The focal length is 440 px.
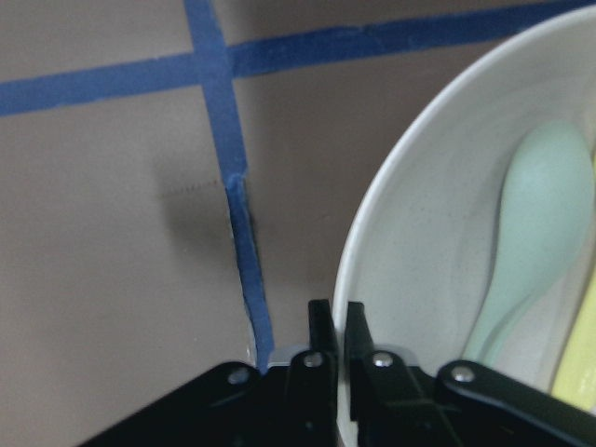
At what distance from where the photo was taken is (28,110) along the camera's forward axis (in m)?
0.141

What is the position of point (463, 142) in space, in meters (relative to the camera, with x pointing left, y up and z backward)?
(-0.053, 0.027, -0.146)

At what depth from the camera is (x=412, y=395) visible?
0.092 m

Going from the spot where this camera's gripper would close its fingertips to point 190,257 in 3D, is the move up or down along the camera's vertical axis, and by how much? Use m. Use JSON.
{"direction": "up", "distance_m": 0.025}

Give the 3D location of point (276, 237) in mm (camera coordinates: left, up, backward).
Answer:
(11, -6, -167)

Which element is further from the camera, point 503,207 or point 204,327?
point 204,327

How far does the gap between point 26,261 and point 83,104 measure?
6.3cm

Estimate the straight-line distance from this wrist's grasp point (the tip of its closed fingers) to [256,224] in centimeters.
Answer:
4.8

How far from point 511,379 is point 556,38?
0.342 ft

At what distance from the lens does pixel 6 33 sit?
5.18 inches

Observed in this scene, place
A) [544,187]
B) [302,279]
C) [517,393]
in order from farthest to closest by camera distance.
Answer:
[302,279]
[544,187]
[517,393]

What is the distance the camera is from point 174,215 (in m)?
0.159

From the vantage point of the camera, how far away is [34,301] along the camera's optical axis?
0.165 meters

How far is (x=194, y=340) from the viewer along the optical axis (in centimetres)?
18.0

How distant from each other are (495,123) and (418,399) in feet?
0.321

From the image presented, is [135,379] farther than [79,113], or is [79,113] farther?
[135,379]

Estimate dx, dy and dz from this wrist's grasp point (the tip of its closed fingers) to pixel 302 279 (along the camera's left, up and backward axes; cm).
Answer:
(1.3, 1.5, -1.6)

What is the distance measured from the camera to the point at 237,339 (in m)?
0.182

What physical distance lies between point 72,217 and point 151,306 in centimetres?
4.5

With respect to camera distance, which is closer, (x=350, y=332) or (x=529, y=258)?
(x=350, y=332)

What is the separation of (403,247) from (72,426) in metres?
0.162

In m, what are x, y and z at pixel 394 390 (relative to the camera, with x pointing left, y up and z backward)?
(-0.019, -0.037, -0.095)

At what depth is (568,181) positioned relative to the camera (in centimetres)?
15.3

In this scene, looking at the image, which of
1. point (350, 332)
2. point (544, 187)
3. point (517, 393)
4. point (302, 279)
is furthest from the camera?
point (302, 279)

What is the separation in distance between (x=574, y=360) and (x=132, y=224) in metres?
0.195

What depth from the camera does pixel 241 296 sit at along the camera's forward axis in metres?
0.175

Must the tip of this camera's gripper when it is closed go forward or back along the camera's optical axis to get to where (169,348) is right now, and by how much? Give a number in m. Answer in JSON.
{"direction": "forward", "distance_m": 0.021}
